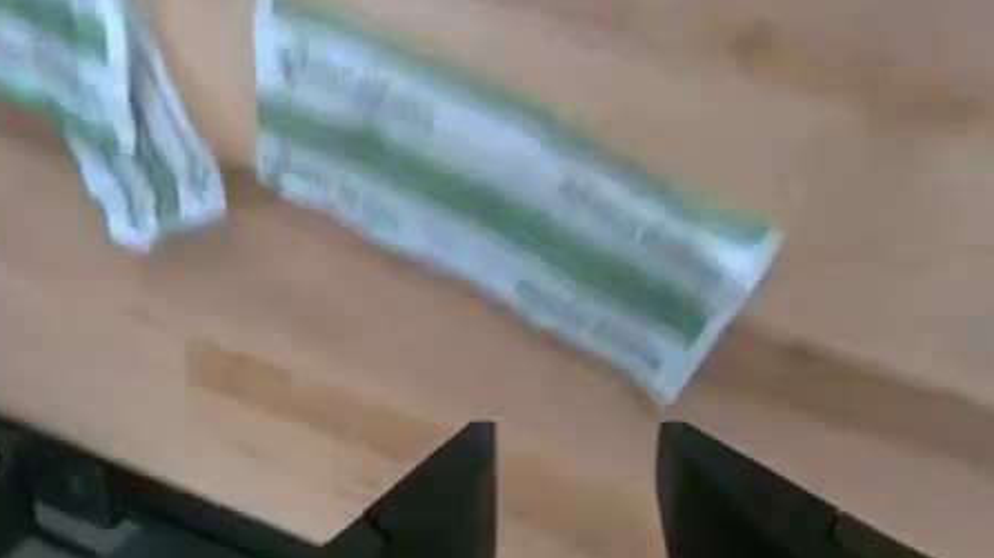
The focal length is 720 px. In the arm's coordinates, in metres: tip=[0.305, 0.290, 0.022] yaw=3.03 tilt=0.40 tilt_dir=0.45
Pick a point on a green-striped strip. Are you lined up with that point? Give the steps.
Green-striped strip: pixel (423, 178)
Where the gripper would land: (623, 360)
Gap right in the picture ≈ -0.036 m
Gap up in the picture ≈ 0.029 m
Picture right, in the arm's axes = (cos(yaw), sin(yaw)) = (cos(3.03), sin(3.03)) = (-0.994, 0.111)
Picture up, in the arm's axes = (-sin(yaw), cos(yaw)) = (-0.111, -0.994)
Move = gap right × picture right + gap up × picture up = -0.036 × (-0.994, 0.111) + 0.029 × (-0.111, -0.994) = (0.033, -0.033) m
New position = tip + move = (0.305, 0.290) + (0.033, -0.033) = (0.338, 0.257) m
Length of the move = √(0.033² + (-0.033)²) = 0.047 m
Lined up (within 0.02 m)? 0.047 ≥ 0.02, so no
